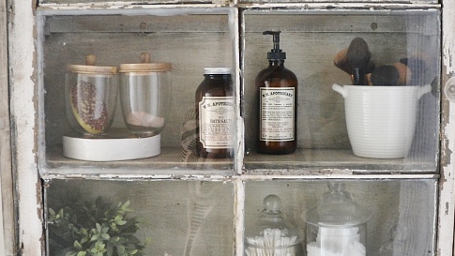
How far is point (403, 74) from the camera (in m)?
1.13
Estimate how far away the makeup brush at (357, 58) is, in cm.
115.8
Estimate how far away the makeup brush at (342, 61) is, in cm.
116.4
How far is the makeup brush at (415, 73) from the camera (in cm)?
112.1
